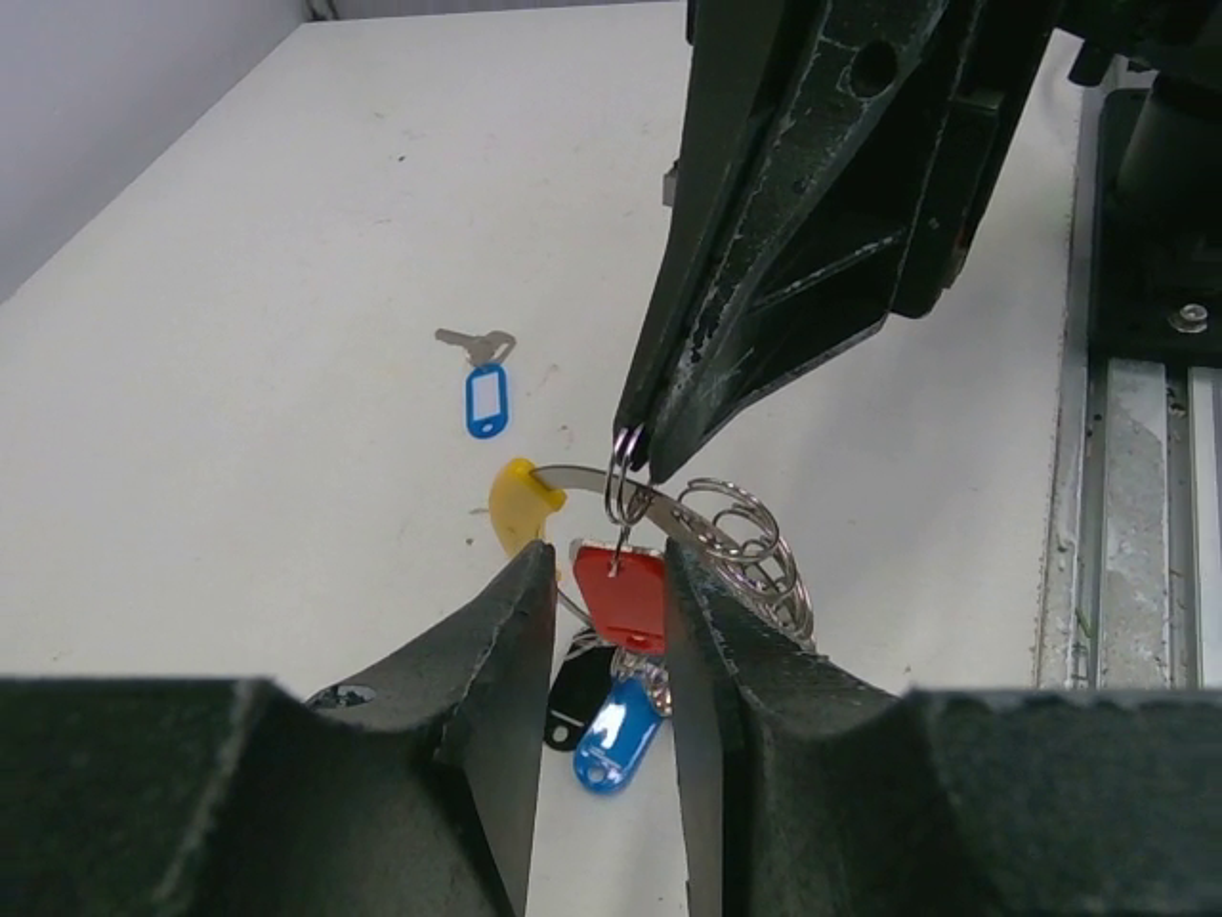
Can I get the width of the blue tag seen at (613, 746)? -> Close to 0.022 metres.
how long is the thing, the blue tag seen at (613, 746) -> Probably 0.038 metres.
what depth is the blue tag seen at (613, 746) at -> Roughly 0.267 metres.
